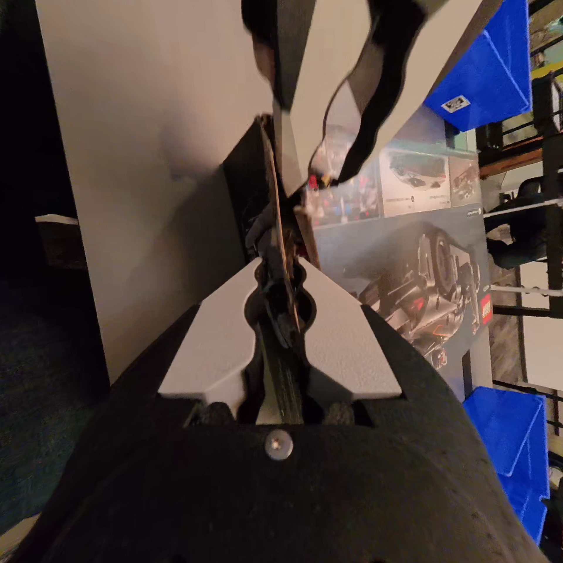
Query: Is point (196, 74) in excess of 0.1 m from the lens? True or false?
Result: True
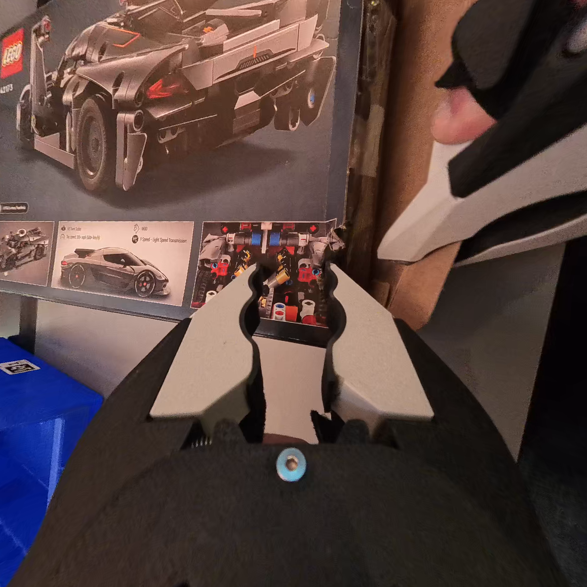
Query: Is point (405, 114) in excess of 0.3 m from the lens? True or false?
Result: False
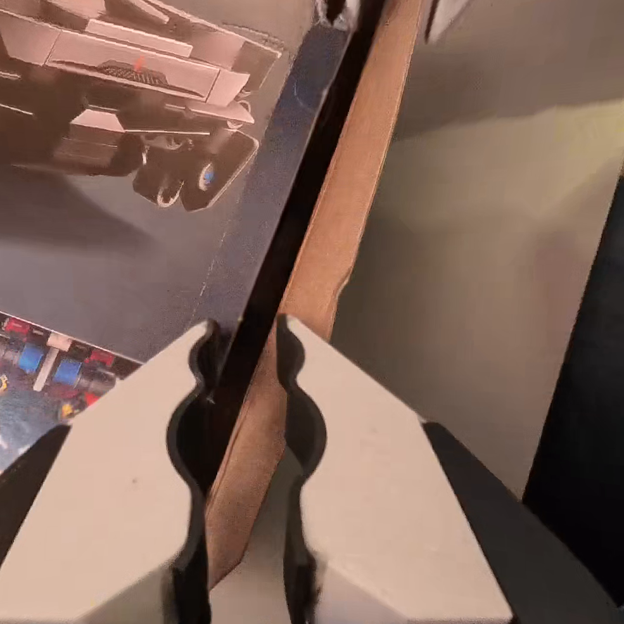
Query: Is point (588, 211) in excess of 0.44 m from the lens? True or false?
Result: False
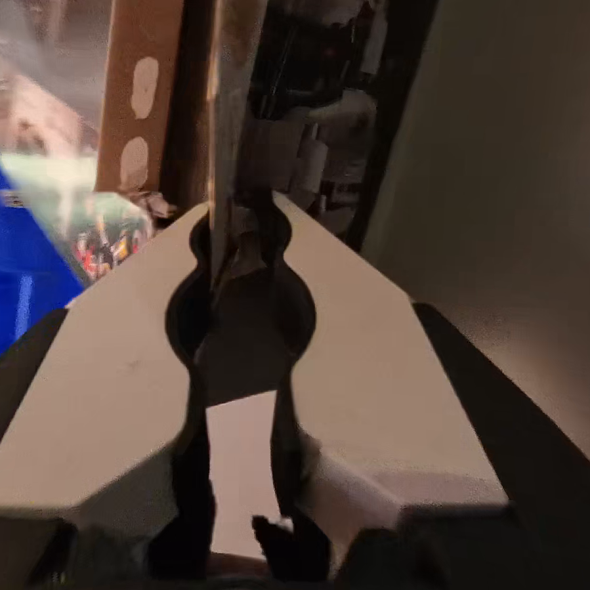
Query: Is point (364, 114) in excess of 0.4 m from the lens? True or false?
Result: False
